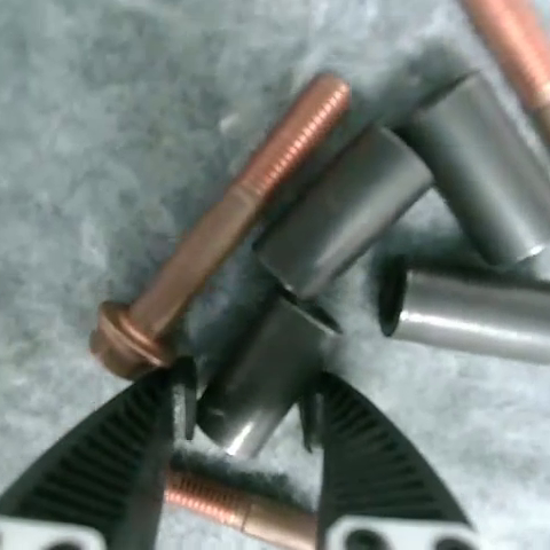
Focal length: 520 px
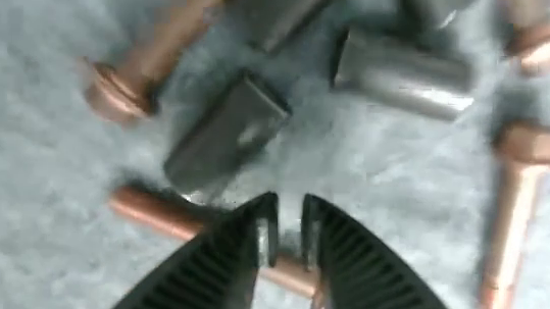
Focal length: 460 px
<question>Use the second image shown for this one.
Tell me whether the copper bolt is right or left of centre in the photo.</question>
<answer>right</answer>
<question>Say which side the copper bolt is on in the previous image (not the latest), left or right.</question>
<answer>left</answer>
